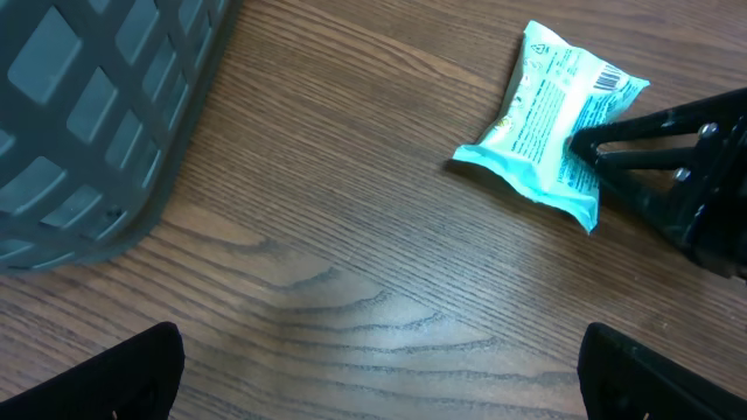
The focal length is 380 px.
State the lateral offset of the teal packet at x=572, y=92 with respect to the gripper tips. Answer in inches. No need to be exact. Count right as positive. 5
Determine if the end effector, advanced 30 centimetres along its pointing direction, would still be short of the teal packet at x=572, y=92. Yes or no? no
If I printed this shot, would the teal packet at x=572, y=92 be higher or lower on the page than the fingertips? higher
